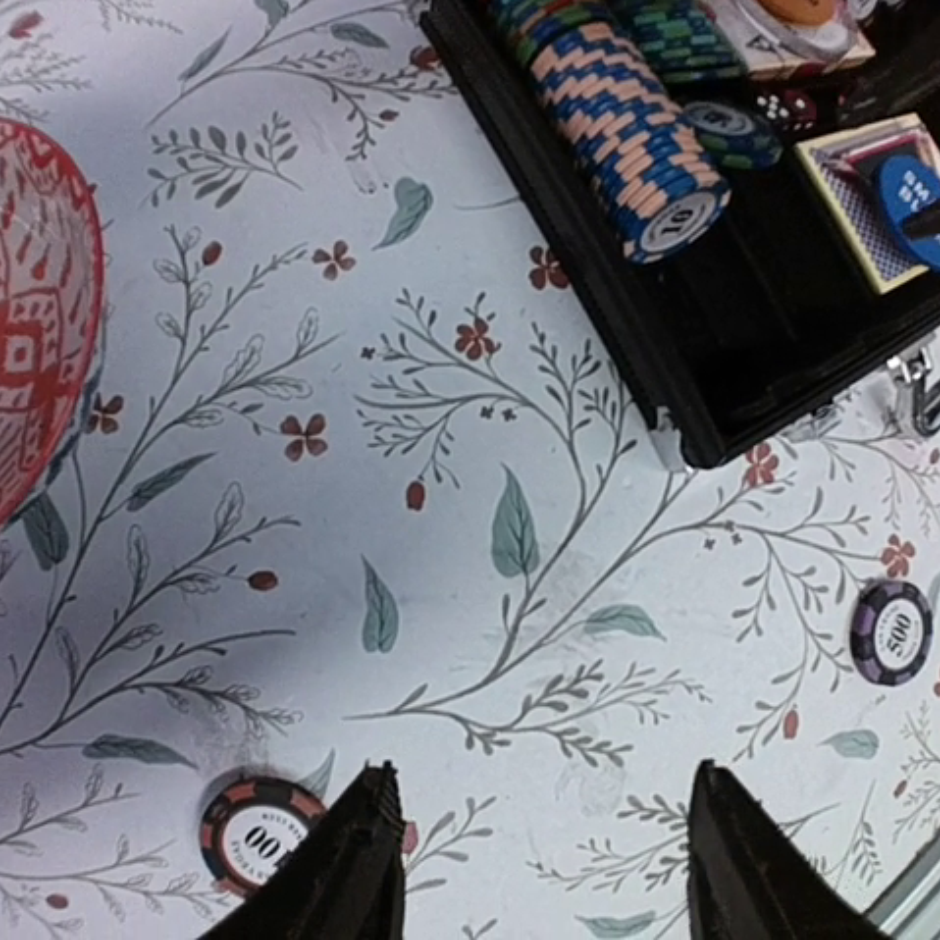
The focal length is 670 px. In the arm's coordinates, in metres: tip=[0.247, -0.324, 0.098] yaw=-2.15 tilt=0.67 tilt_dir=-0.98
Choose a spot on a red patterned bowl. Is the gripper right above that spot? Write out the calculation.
Red patterned bowl: at (10, 224)
Where the gripper would land: (450, 692)
Error right in the image ≈ -0.136 m
Error up in the image ≈ 0.125 m
Image right, in the arm's axes = (cos(yaw), sin(yaw)) = (cos(-2.15), sin(-2.15)) = (-0.547, -0.837)
Image up, in the arm's axes = (-sin(yaw), cos(yaw)) = (0.837, -0.547)
Move = error right × image right + error up × image up = -0.136 × (-0.547, -0.837) + 0.125 × (0.837, -0.547) = (0.179, 0.045) m
Target = tip + move = (0.247, -0.324) + (0.179, 0.045) = (0.426, -0.279) m
Length of the move = √(0.179² + 0.045²) = 0.185 m
Lined up (within 0.02 m)? 0.185 ≥ 0.02, so no
